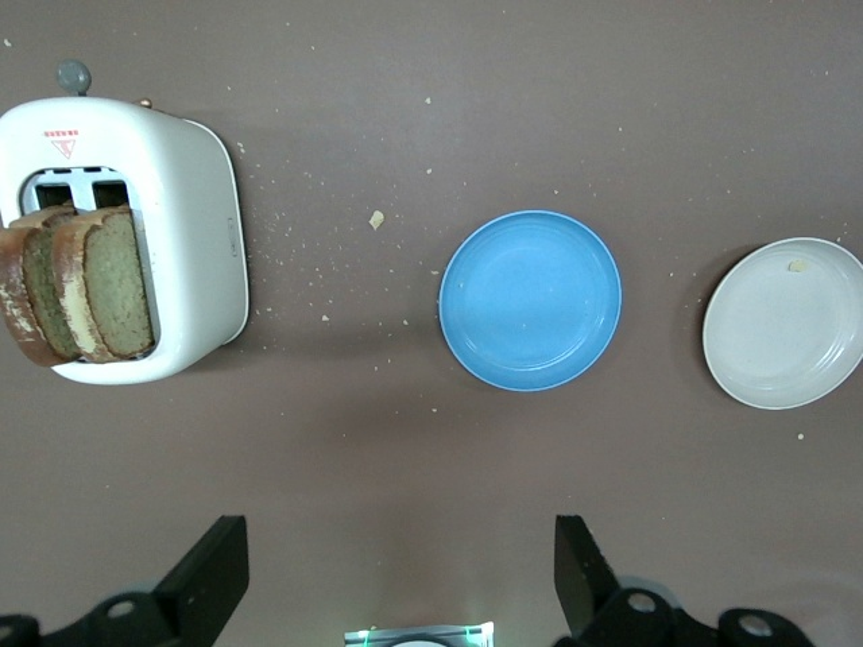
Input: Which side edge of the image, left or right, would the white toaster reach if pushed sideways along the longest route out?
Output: right
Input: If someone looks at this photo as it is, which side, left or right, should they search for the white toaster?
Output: left
